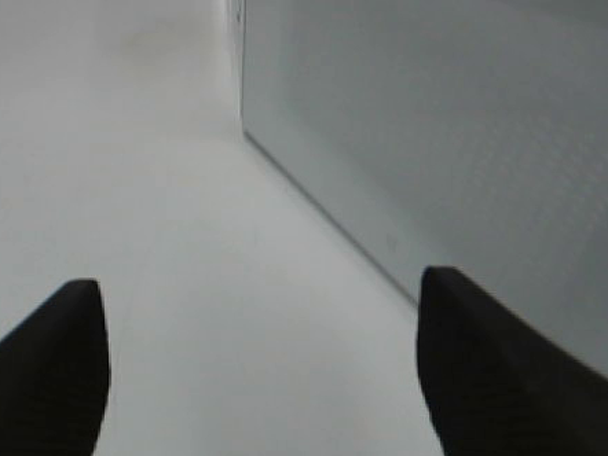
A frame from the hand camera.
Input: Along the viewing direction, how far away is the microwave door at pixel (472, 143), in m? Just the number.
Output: 0.332
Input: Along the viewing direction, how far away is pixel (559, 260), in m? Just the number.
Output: 0.318
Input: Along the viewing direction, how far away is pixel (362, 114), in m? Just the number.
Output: 0.399
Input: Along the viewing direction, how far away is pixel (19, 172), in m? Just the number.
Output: 0.498
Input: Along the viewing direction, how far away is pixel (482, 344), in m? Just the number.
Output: 0.096
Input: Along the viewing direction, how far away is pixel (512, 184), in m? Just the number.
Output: 0.322
